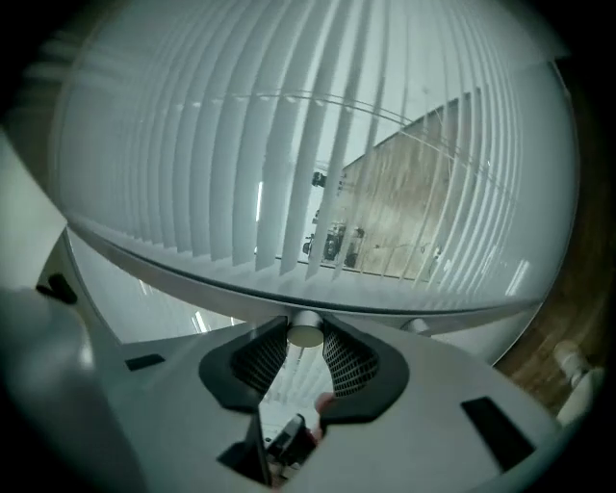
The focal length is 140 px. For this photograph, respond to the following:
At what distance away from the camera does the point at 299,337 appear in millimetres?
106

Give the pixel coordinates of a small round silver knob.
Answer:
[306, 329]

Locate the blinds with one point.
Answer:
(288, 173)
